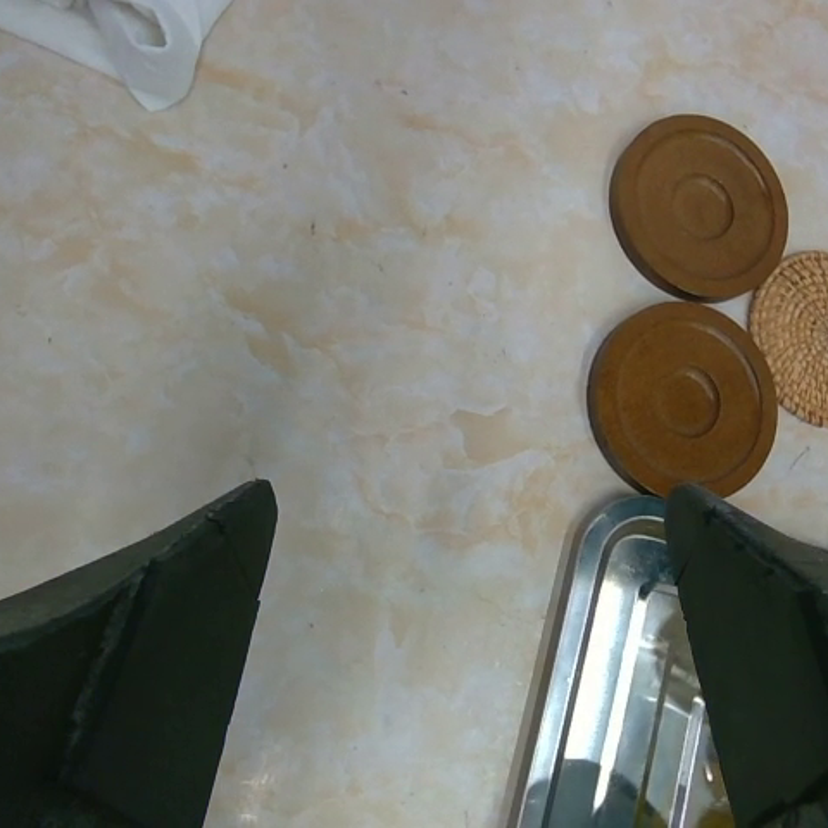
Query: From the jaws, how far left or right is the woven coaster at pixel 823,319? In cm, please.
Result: 20.8cm to the right
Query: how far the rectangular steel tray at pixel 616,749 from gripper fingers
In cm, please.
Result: 24.5cm
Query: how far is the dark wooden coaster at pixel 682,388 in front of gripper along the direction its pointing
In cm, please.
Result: 16.5cm
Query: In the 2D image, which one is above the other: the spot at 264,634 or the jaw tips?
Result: the jaw tips
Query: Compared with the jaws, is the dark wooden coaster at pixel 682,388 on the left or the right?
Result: right
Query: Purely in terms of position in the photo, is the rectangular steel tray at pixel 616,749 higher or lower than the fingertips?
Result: lower
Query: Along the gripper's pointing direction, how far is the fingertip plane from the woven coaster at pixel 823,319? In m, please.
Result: 0.218m
